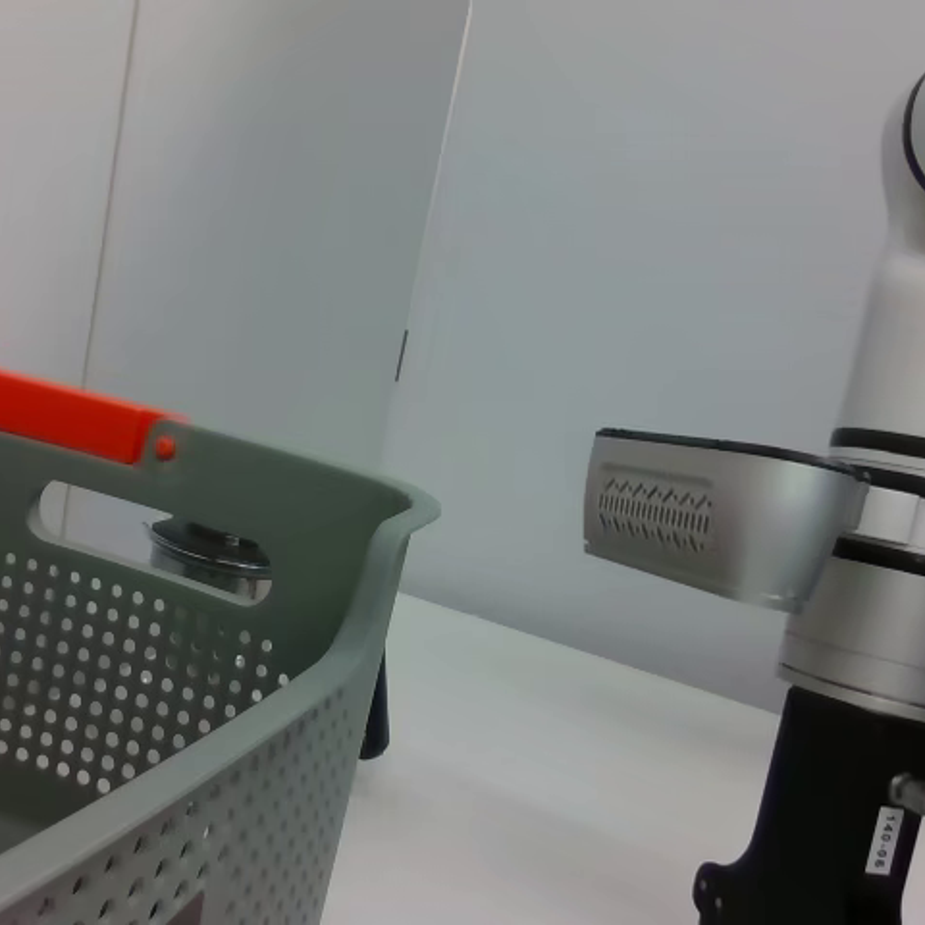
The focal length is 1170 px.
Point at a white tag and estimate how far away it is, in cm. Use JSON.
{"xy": [891, 818], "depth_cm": 39.3}
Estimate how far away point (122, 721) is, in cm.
46.9
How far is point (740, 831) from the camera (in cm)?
63.0
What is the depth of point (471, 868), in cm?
53.8
